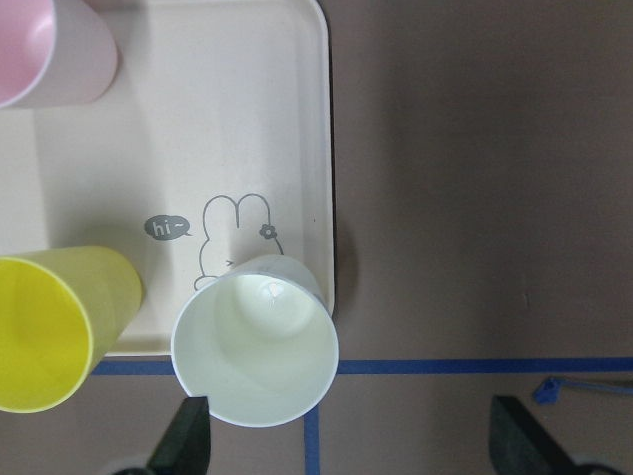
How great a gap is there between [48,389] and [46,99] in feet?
0.461

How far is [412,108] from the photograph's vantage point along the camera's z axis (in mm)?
255

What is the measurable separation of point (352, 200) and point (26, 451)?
26.7 centimetres

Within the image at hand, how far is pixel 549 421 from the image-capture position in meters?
0.290

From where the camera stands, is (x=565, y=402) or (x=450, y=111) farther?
(x=565, y=402)

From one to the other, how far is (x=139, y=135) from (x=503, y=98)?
203mm

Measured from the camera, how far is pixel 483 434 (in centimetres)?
29.3

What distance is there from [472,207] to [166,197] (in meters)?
0.176

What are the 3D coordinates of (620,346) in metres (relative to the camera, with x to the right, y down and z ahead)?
(0.186, 0.067, 0.280)

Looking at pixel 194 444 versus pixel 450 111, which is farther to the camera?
pixel 450 111

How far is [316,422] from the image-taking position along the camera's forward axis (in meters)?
0.293

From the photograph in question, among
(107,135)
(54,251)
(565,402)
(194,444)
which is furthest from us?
(565,402)

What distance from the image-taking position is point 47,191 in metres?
0.267

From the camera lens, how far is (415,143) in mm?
259

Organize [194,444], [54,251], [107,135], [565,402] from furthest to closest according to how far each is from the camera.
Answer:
[565,402]
[107,135]
[54,251]
[194,444]

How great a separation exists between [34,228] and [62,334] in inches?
2.62

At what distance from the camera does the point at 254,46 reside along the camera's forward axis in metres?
0.249

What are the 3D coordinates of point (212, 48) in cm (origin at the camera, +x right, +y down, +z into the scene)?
(-5.6, -10.2, 25.0)

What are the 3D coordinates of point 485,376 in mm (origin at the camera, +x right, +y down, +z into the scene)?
(105, 86, 285)

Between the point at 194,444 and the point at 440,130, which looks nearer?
the point at 194,444

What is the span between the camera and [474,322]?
27.9 cm

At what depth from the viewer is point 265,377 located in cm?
23.9

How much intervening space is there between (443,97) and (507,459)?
186mm
